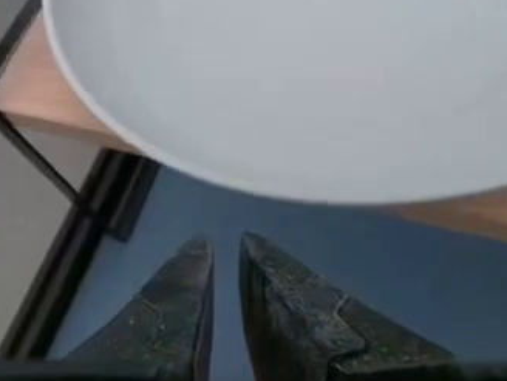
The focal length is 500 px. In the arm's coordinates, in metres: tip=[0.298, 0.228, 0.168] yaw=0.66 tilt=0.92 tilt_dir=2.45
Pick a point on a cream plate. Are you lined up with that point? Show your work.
Cream plate: pixel (339, 47)
Spot straight below the gripper: (242, 287)
Gap right in the image ≈ 0.034 m
Gap up in the image ≈ 0.071 m
Image right, in the arm's axes = (cos(yaw), sin(yaw)) = (cos(0.66), sin(0.66)) = (0.790, 0.613)
Image up, in the arm's axes = (-sin(yaw), cos(yaw)) = (-0.613, 0.790)
Move = gap right · image right + gap up · image up = 0.034 · (0.790, 0.613) + 0.071 · (-0.613, 0.790) = (-0.017, 0.077) m
New position = tip + move = (0.298, 0.228) + (-0.017, 0.077) = (0.281, 0.305) m
Distance to move = √((-0.017)² + 0.077²) = 0.079 m
Lined up (within 0.02 m)? 0.079 ≥ 0.02, so no
